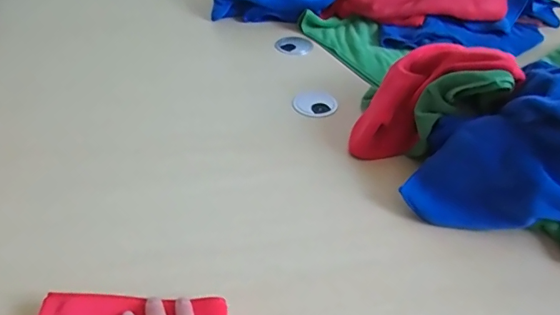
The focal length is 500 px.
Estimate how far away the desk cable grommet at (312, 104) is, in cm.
76.5
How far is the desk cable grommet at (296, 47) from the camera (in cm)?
91.8
